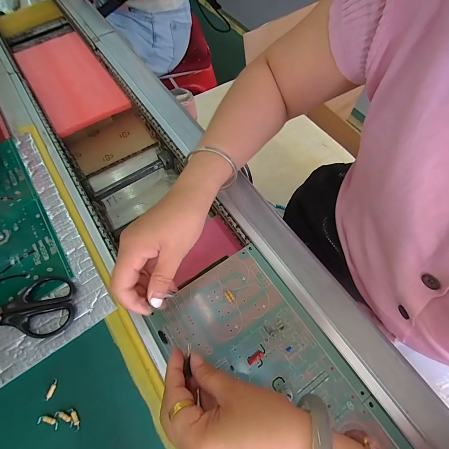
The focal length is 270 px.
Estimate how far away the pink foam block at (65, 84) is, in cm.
56.4
